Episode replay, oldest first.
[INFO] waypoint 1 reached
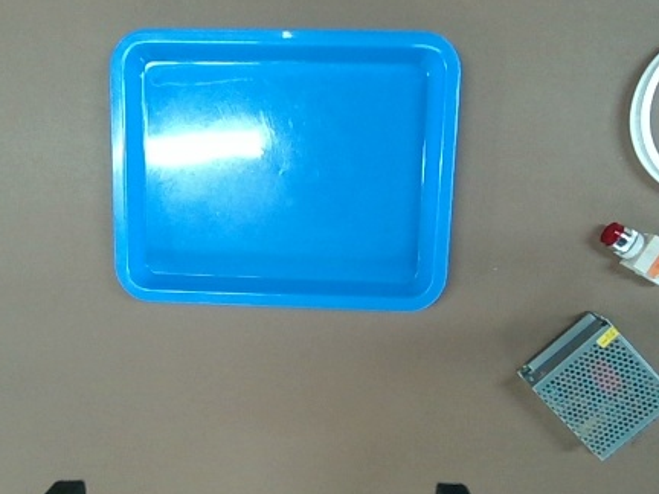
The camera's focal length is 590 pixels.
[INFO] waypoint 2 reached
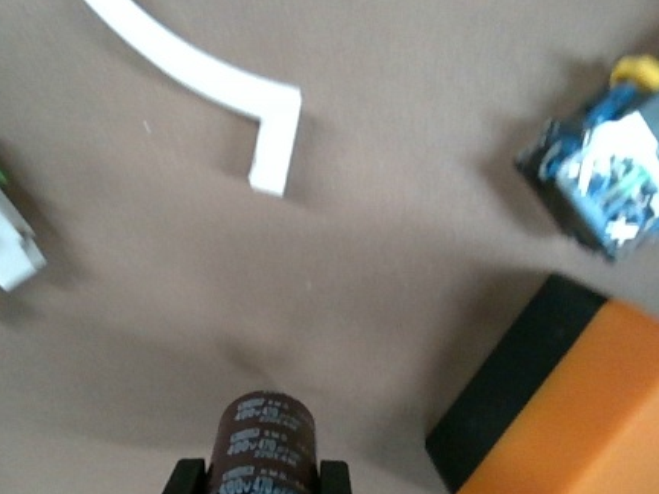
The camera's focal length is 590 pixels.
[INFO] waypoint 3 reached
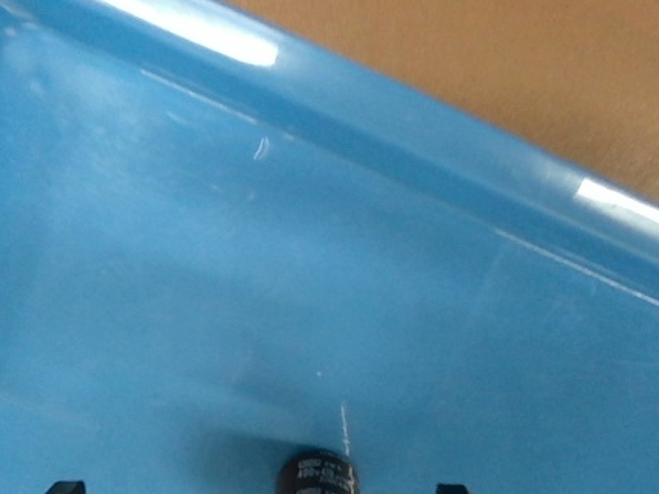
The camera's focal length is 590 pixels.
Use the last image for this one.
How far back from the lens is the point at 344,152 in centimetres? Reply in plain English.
Along the camera's viewing axis, the point at 344,152 is 17.8cm out.
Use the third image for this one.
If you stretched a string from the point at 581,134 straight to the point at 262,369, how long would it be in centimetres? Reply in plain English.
Taking depth into account, the point at 581,134 and the point at 262,369 are 12.3cm apart.
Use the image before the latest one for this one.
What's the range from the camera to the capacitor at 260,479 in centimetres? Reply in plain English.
The camera is separated from the capacitor at 260,479 by 13.1cm.
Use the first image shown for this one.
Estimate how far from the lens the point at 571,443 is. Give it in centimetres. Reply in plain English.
From where the picture was taken, the point at 571,443 is about 63.7cm away.
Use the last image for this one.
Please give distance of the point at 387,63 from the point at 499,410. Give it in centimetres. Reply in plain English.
The point at 387,63 and the point at 499,410 are 11.9cm apart.
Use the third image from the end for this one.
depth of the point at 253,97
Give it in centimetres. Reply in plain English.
The scene depth at the point at 253,97 is 60.2cm.
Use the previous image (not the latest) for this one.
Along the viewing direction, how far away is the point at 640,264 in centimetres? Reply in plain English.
Seen from the camera, the point at 640,264 lies at a depth of 19.9cm.
